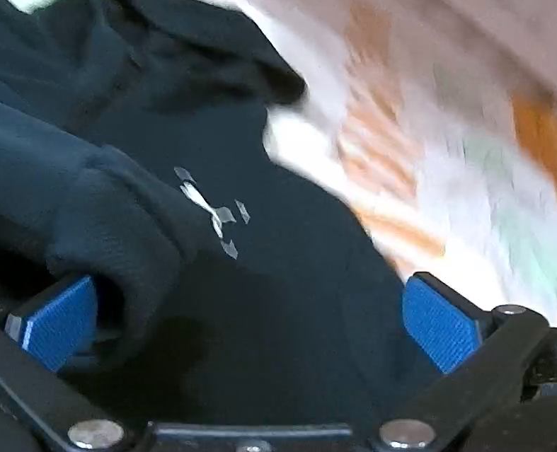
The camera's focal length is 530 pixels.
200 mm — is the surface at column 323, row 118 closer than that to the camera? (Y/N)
N
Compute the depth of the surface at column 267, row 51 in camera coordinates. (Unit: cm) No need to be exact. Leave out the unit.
46
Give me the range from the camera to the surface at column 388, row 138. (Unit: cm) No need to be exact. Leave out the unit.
55
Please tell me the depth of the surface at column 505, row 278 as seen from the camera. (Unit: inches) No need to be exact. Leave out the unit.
17
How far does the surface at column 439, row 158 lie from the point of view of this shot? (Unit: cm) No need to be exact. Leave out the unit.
58
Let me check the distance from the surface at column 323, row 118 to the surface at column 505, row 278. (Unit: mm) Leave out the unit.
228
